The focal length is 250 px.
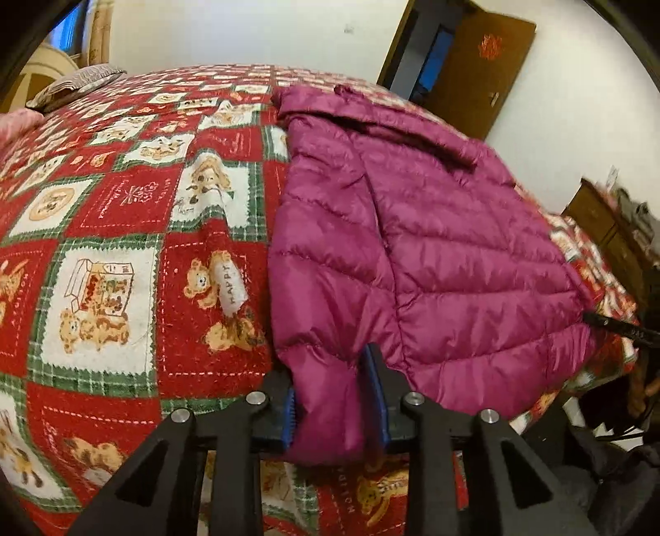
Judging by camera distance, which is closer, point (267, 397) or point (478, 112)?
point (267, 397)

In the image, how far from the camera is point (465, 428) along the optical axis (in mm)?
61

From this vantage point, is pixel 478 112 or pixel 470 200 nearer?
pixel 470 200

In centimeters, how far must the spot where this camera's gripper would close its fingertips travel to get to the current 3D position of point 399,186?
13.6

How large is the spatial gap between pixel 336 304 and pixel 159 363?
0.084 metres

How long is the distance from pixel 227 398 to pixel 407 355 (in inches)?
3.42

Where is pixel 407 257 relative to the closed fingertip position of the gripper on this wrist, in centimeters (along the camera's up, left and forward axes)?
(5.0, -4.4, 1.6)

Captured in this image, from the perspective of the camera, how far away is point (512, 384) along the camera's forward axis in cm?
13.0

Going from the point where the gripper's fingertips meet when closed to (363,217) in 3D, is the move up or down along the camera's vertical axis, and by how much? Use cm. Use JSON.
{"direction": "up", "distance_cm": 7.4}

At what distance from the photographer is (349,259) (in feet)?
0.401

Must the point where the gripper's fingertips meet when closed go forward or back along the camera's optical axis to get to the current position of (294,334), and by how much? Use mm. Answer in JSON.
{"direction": "back", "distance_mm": 39}

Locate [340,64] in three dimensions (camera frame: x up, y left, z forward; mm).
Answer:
(1822, -59, 1568)

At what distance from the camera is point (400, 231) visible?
0.518 ft

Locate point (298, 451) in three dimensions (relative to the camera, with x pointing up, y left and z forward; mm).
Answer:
(-60, 13, 77)

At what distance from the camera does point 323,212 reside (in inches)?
5.26

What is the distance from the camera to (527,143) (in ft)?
4.323

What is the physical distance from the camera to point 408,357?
0.121 metres

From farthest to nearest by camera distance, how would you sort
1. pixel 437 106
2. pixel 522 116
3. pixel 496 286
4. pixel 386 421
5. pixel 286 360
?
pixel 437 106 → pixel 522 116 → pixel 496 286 → pixel 286 360 → pixel 386 421

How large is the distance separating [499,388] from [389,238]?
0.118m

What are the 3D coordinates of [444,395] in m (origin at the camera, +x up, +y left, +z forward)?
(-0.058, -0.057, 0.115)

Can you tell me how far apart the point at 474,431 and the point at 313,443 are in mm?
54

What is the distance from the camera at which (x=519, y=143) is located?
1385mm

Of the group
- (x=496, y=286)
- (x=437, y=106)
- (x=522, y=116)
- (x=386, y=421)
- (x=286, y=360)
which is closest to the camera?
(x=386, y=421)

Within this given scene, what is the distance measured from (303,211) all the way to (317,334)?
0.064 meters

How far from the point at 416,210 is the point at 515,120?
2.220 m

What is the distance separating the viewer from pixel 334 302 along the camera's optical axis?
0.351 feet

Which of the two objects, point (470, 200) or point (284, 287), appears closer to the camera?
point (284, 287)
